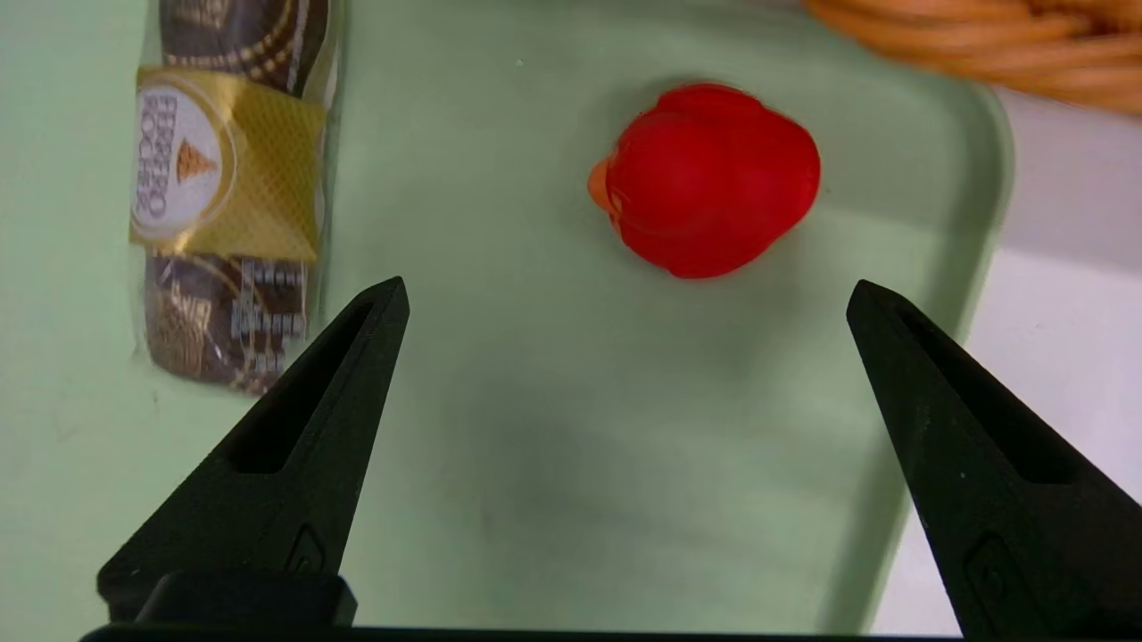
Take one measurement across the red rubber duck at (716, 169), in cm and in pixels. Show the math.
Actual span: about 4.6 cm
Endpoints: (628, 247), (780, 114)
Span in pixels = sqrt((780 - 628)^2 + (247 - 114)^2) = 202 px
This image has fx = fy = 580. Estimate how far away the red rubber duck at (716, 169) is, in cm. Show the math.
Depth = focal length * actual span / span in pixels = 580 * 4.6 / 202 = 13.2 cm
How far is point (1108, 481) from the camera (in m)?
0.07
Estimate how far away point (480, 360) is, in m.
0.17
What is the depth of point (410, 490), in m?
0.17
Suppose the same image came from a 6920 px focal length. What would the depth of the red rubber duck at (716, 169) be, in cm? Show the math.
Depth = focal length * actual span / span in pixels = 6920 * 4.6 / 202 = 157.6 cm
